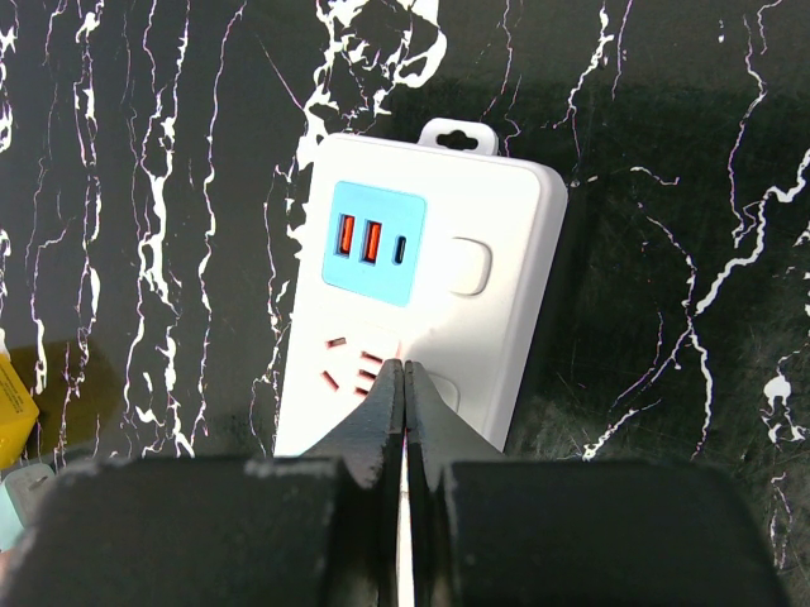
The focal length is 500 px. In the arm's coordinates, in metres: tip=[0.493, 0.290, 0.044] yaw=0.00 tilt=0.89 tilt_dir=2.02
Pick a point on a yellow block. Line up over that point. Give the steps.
Yellow block: at (18, 410)
Going straight down, the gripper lands at: (450, 354)
Error right in the image ≈ -0.304 m
Error up in the image ≈ -0.060 m
Image right, in the arm's axes = (cos(yaw), sin(yaw)) = (cos(0.00), sin(0.00)) = (1.000, 0.000)
Image up, in the arm's axes = (-sin(yaw), cos(yaw)) = (0.000, 1.000)
Move = error right · image right + error up · image up = -0.304 · (1.000, 0.000) + (-0.060) · (0.000, 1.000) = (-0.304, -0.060) m
Goal = tip + move = (0.493, 0.290) + (-0.304, -0.060) = (0.189, 0.230) m
Distance to move = √((-0.304)² + (-0.060)²) = 0.310 m
Lined up already (within 0.02 m)? 0.310 ≥ 0.02, so no
